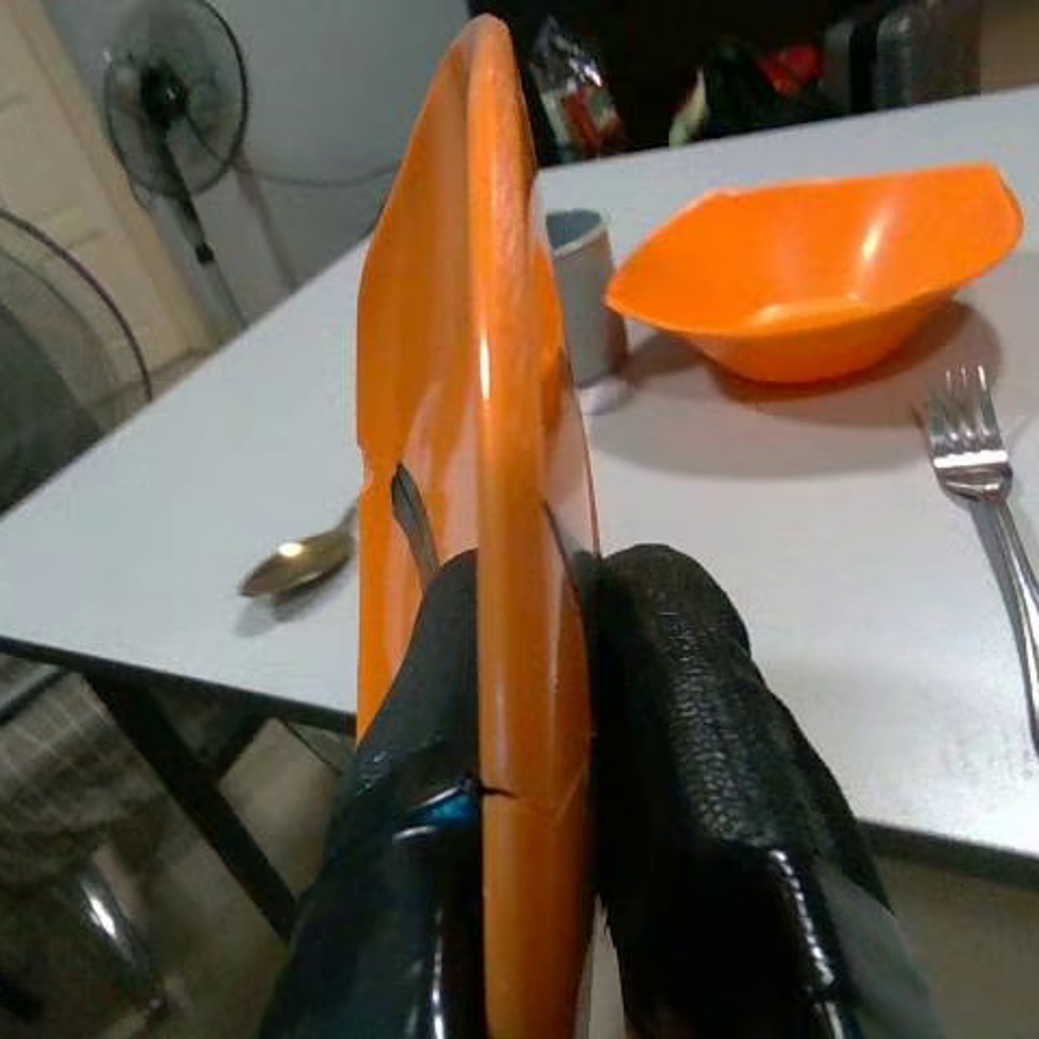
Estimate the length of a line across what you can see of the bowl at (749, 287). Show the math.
True span ~ 16.3 cm
Edges: (609, 303), (998, 260)
Apparent span = sqrt((998 - 609)**2 + (303 - 260)**2) = 391 px
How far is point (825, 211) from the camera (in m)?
0.457
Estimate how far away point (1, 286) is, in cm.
81.6
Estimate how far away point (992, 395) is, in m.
0.361
